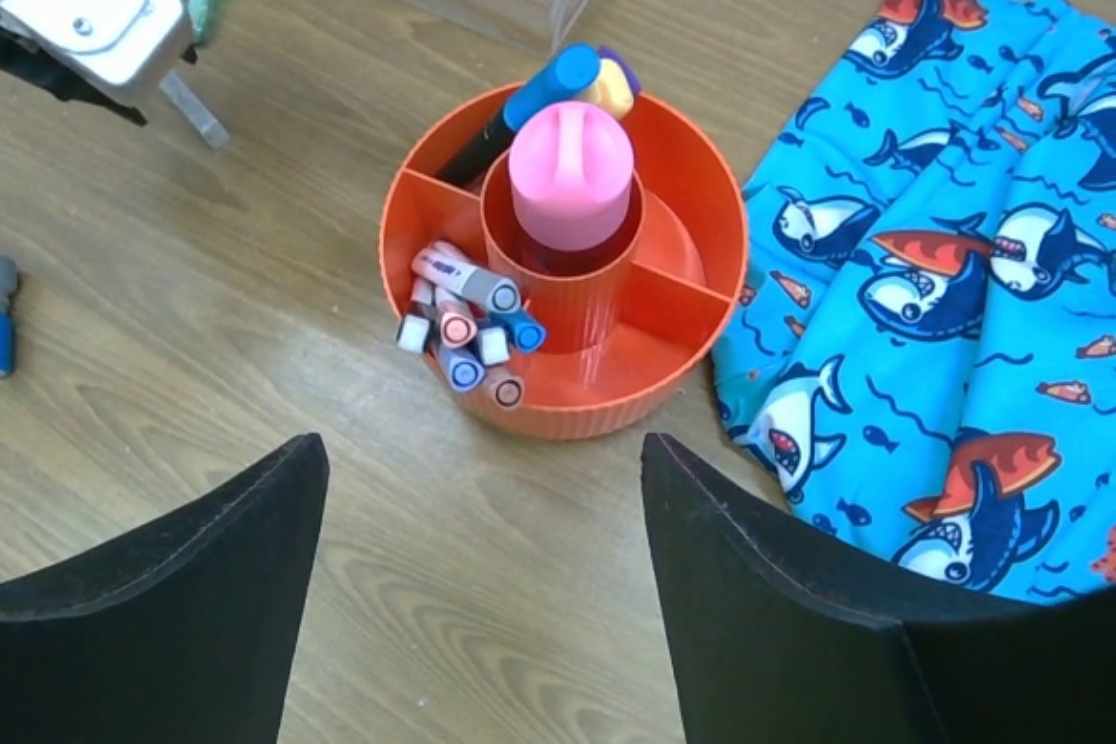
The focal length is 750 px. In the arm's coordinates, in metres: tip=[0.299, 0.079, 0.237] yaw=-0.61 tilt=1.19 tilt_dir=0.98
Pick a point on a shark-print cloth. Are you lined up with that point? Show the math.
Shark-print cloth: at (914, 357)
Where the gripper would land if it went straight down: (524, 539)
Offset right in the picture ≈ 0.184 m
Offset up in the picture ≈ 0.076 m
Picture right, in the arm's axes = (cos(yaw), sin(yaw)) = (cos(-0.61), sin(-0.61)) = (0.820, -0.573)
Picture up, in the arm's axes = (-sin(yaw), cos(yaw)) = (0.573, 0.820)
Move = offset right * picture right + offset up * picture up = 0.184 * (0.820, -0.573) + 0.076 * (0.573, 0.820) = (0.194, -0.043) m
New position = tip + move = (0.299, 0.079) + (0.194, -0.043) = (0.493, 0.036) m
Distance to move = sqrt(0.194^2 + (-0.043)^2) = 0.199 m
Lined up (within 0.02 m)? 0.199 >= 0.02, so no
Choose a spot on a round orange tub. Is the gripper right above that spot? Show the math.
Round orange tub: at (672, 296)
Where the gripper would land if it went straight down: (524, 539)
Offset right in the picture ≈ 0.065 m
Offset up in the picture ≈ 0.090 m
Picture right, in the arm's axes = (cos(yaw), sin(yaw)) = (cos(-0.61), sin(-0.61)) = (0.820, -0.573)
Picture up, in the arm's axes = (-sin(yaw), cos(yaw)) = (0.573, 0.820)
Move = offset right * picture right + offset up * picture up = 0.065 * (0.820, -0.573) + 0.090 * (0.573, 0.820) = (0.105, 0.037) m
New position = tip + move = (0.299, 0.079) + (0.105, 0.037) = (0.404, 0.116) m
Distance to move = sqrt(0.105^2 + 0.037^2) = 0.111 m
Lined up (within 0.02 m)? 0.111 >= 0.02, so no
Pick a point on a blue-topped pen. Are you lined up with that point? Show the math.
Blue-topped pen: at (571, 73)
Where the gripper would land if it went straight down: (524, 539)
Offset right in the picture ≈ 0.025 m
Offset up in the picture ≈ 0.147 m
Picture right, in the arm's axes = (cos(yaw), sin(yaw)) = (cos(-0.61), sin(-0.61)) = (0.820, -0.573)
Picture up, in the arm's axes = (-sin(yaw), cos(yaw)) = (0.573, 0.820)
Move = offset right * picture right + offset up * picture up = 0.025 * (0.820, -0.573) + 0.147 * (0.573, 0.820) = (0.105, 0.106) m
New position = tip + move = (0.299, 0.079) + (0.105, 0.106) = (0.404, 0.185) m
Distance to move = sqrt(0.105^2 + 0.106^2) = 0.149 m
Lined up (within 0.02 m)? 0.149 >= 0.02, so no
